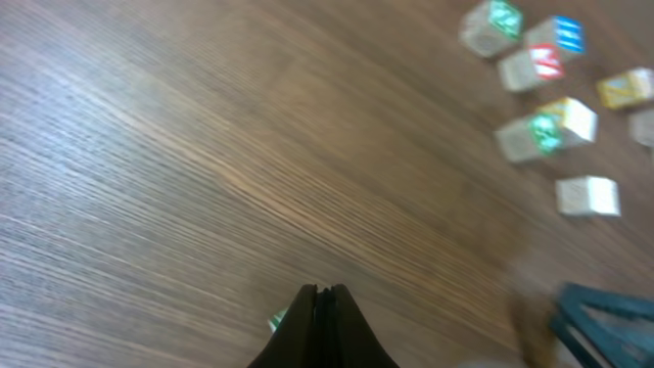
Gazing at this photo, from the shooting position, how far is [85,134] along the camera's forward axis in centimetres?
17.4

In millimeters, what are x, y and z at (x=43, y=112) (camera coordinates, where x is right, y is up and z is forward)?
(-146, 37, 168)

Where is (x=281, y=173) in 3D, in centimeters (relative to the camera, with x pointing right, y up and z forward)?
(-2.9, 0.7, 21.0)

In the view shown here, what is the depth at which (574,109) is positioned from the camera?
10.96 inches

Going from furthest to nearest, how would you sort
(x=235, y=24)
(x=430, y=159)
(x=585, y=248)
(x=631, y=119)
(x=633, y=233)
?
1. (x=631, y=119)
2. (x=633, y=233)
3. (x=585, y=248)
4. (x=430, y=159)
5. (x=235, y=24)

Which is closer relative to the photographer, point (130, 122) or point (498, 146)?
point (130, 122)

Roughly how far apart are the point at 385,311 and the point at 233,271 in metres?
0.105

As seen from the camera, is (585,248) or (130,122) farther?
(585,248)

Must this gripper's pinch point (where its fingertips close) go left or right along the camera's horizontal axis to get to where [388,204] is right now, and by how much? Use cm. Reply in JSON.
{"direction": "right", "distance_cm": 4.4}

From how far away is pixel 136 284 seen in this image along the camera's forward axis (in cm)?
17.3

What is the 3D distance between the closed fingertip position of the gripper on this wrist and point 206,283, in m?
0.114

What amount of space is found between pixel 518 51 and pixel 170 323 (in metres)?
0.352

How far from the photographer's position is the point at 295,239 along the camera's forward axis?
0.680ft

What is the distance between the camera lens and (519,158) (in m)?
0.274

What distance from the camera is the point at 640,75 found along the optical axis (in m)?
0.323

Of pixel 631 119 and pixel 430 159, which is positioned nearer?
pixel 430 159

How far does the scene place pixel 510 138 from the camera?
27.3cm

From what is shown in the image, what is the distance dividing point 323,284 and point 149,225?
0.351ft

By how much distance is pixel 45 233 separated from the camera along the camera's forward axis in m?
0.162

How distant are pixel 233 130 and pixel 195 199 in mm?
47

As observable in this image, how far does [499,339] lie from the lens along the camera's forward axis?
25.5 centimetres

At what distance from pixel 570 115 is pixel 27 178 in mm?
375

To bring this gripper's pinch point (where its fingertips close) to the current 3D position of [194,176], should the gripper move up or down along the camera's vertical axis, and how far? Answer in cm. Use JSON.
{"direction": "up", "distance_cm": 3.9}

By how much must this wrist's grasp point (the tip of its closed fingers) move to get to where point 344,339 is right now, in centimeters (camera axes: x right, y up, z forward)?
(0.4, 0.4, -3.3)

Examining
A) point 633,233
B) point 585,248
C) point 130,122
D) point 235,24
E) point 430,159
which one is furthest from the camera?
point 633,233

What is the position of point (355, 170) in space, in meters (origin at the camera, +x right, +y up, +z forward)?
(0.019, 0.010, 0.228)

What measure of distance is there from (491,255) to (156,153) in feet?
0.819
